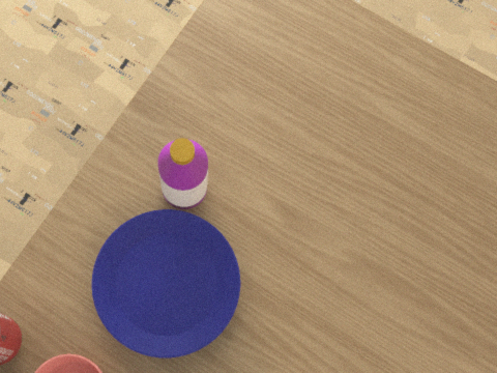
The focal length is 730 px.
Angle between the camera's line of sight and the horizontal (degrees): 73
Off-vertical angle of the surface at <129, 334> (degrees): 58
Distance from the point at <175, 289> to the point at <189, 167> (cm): 19
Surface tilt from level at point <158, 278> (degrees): 0
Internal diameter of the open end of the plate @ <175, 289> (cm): 19
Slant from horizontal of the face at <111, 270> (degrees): 32
